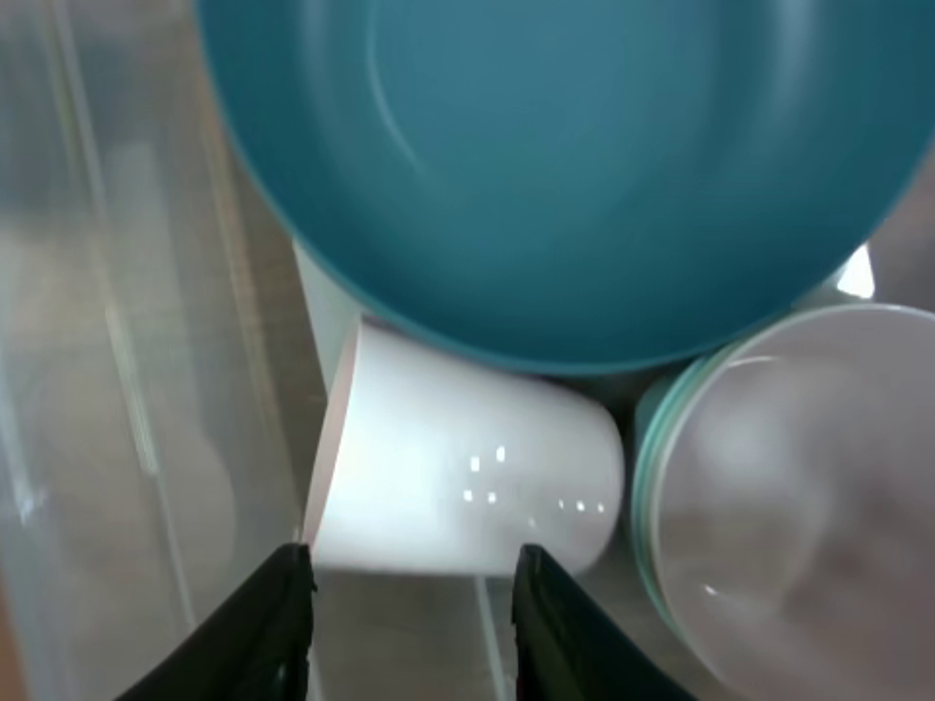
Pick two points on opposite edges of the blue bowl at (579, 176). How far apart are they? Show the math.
Actual span ≈ 17.0 cm
Edges: (261, 186), (902, 186)
Span in pixels = 902 - 261 = 641 px
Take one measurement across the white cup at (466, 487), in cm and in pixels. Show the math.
Actual span ≈ 5.7 cm
Edges: (447, 573), (493, 370)
Span in pixels = √((493 - 447)² + (573 - 370)²) = 208 px
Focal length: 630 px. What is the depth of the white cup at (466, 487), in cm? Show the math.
Depth = focal length · actual span / span in pixels = 630 · 5.7 / 208 = 17.3 cm
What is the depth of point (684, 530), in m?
0.217
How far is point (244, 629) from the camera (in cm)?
6.6
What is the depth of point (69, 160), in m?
0.230
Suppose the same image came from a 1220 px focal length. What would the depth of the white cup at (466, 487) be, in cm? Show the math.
Depth = focal length · actual span / span in pixels = 1220 · 5.7 / 208 = 33.4 cm
